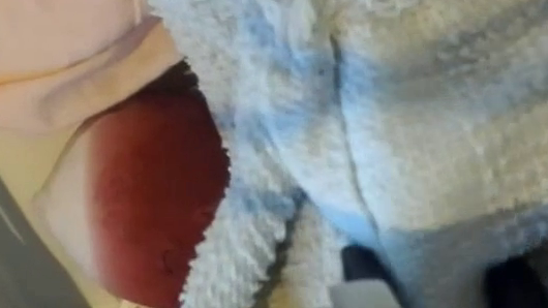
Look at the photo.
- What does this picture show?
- A close-up of a fuzzy white and blue cloth bunched up next to a rounded dark red and pale object, with some peach-coloured material at the upper left.
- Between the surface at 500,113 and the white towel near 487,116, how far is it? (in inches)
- 0.1 inches.
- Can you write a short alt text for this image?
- Blurry close-up of a crumpled, textured cloth partly covering a red object.
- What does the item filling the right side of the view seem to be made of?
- It seems to be made of soft, fluffy terry-like fabric.
